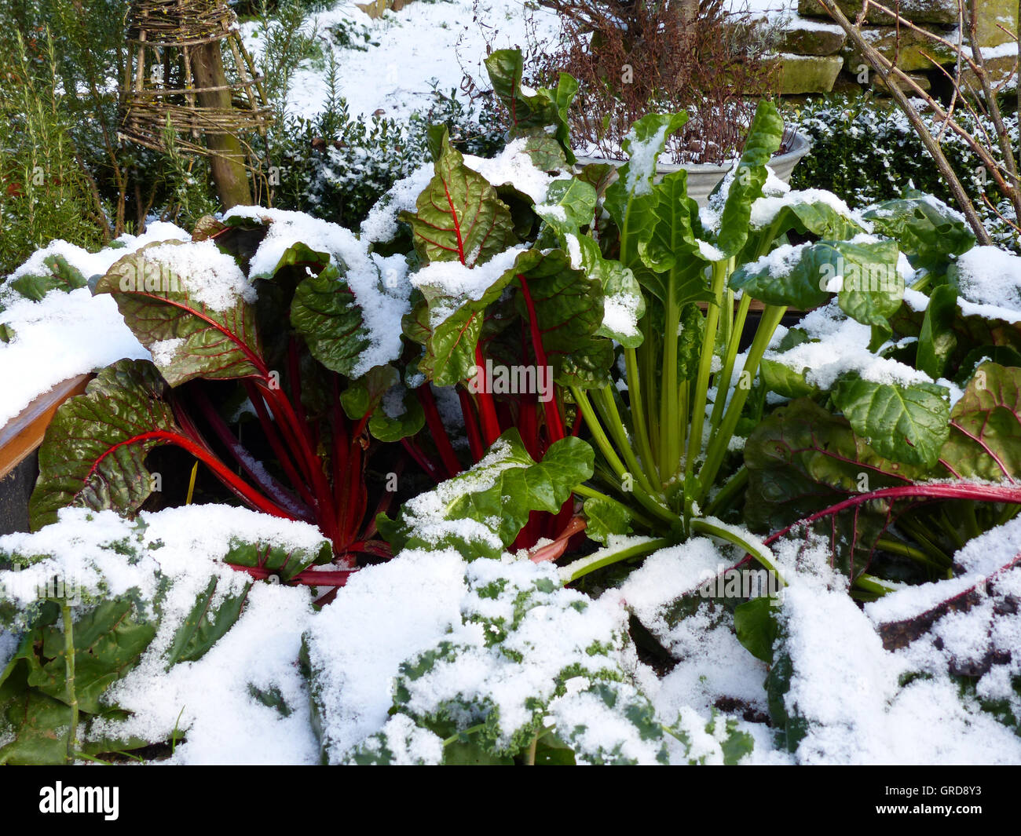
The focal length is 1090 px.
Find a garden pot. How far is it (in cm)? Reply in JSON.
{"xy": [717, 173], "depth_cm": 218.3}
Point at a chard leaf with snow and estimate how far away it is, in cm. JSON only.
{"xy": [491, 499], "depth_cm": 114.9}
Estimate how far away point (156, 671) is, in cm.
110.8
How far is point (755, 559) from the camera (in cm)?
120.9
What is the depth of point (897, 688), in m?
1.059
